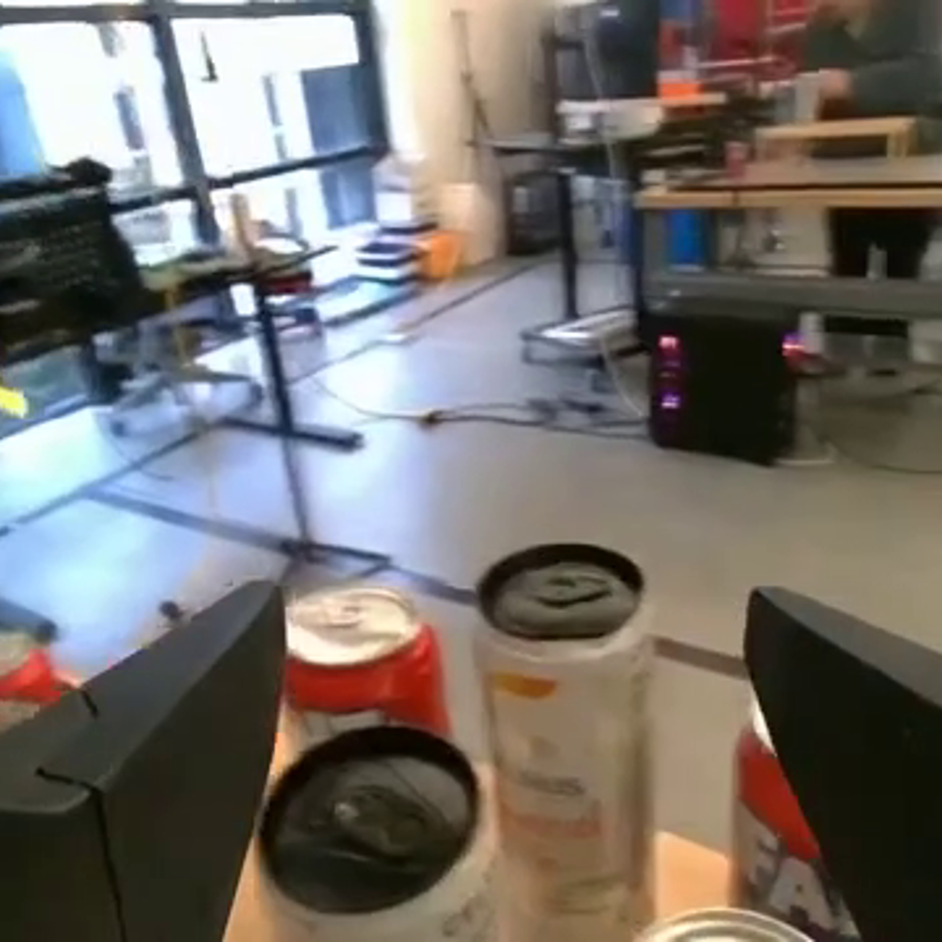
Going 18cm along the direction the fingers point: short of the white can at column 561, row 592 still? -> no
Going 20cm along the direction the fingers point: short of the red can at column 365, row 655 still? -> no
Verify: TCP axis passes within 5cm of the red can at column 365, row 655. -> no
Would lining up on the white can at column 561, row 592 mean heading right? -> yes
